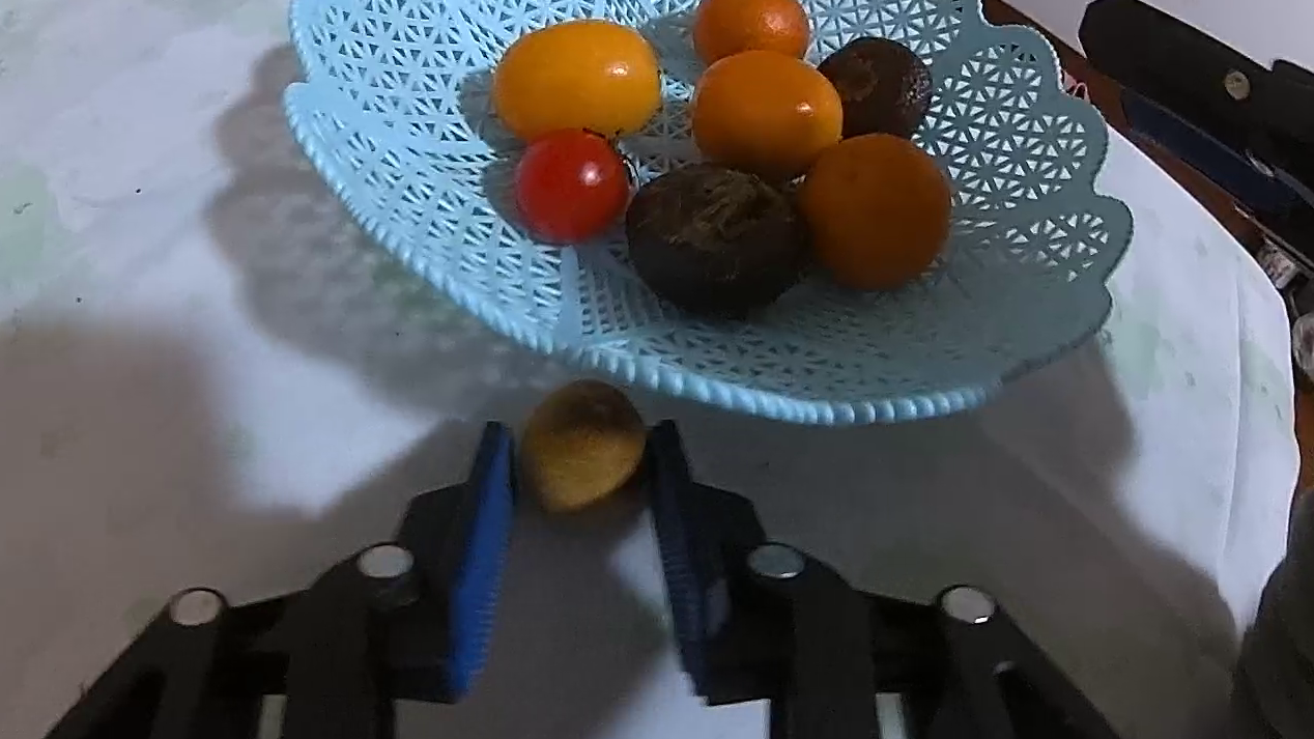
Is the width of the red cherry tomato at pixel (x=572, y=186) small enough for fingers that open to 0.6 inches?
no
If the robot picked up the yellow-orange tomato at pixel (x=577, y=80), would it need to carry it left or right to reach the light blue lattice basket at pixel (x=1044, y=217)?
right
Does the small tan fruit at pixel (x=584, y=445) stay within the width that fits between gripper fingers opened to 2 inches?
yes
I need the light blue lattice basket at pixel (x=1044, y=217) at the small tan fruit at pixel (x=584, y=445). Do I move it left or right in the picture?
left
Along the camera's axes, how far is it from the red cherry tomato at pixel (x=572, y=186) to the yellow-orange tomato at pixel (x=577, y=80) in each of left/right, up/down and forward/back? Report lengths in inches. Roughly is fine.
right 0 inches; up 1 inch; forward 0 inches
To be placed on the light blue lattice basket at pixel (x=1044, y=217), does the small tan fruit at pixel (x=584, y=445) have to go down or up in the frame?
up
